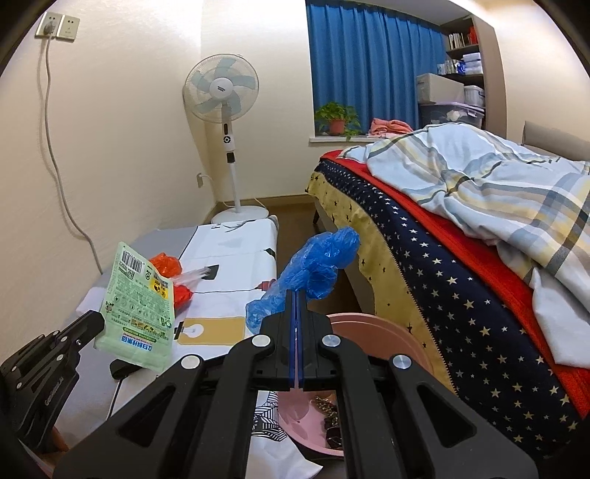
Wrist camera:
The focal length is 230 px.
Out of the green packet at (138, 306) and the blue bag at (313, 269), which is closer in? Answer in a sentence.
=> The blue bag is nearer.
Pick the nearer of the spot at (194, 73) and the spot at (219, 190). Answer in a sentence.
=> That's the spot at (194, 73).
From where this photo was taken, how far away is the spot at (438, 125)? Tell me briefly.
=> 555 millimeters from the camera.
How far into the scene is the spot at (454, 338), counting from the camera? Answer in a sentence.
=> Its depth is about 214 millimeters.
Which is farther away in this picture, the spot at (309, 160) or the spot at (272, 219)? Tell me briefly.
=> the spot at (309, 160)
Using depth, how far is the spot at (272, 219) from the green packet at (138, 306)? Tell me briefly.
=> Roughly 563 millimeters.
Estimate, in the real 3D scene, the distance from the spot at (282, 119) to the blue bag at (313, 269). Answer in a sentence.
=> It's about 1548 millimeters.
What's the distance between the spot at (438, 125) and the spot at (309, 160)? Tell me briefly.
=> Roughly 1104 millimeters.
